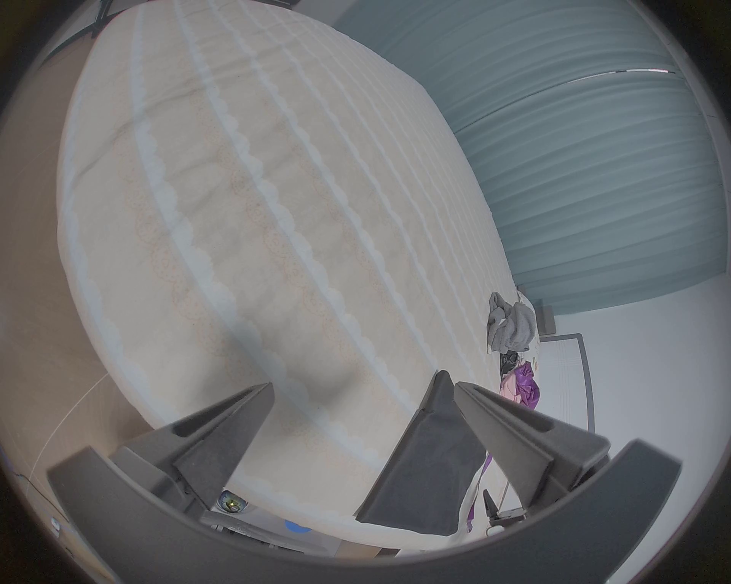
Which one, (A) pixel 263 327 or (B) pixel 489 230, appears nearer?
(A) pixel 263 327

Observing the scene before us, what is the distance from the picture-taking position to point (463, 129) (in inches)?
41.10

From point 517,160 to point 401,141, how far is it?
4.235ft

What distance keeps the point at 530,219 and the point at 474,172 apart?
0.53 m

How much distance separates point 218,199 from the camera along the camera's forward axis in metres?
0.12

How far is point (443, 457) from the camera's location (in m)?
0.23

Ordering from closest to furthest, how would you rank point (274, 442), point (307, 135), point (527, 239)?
point (274, 442) < point (307, 135) < point (527, 239)

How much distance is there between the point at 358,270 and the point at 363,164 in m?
0.15

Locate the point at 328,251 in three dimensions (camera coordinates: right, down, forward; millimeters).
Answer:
(-34, -37, 179)

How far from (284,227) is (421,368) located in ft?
0.75

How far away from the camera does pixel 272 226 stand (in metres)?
0.14

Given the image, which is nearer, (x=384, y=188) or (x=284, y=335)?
(x=284, y=335)

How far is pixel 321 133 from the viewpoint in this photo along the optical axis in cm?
19.7

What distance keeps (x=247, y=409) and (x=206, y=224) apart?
12.2 centimetres

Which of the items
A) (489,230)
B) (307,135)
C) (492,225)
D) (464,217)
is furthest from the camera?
(492,225)

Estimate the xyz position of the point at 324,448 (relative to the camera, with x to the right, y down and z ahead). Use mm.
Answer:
(-34, 132, 138)

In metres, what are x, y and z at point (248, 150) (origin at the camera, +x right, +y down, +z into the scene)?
(-0.103, -0.126, 0.136)

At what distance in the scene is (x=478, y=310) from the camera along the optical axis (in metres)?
0.44

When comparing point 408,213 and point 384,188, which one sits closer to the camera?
point 384,188

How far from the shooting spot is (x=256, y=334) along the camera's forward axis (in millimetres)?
125

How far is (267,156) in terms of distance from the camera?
149 millimetres

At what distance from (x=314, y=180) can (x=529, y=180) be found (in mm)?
1572

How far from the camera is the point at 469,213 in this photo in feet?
1.88
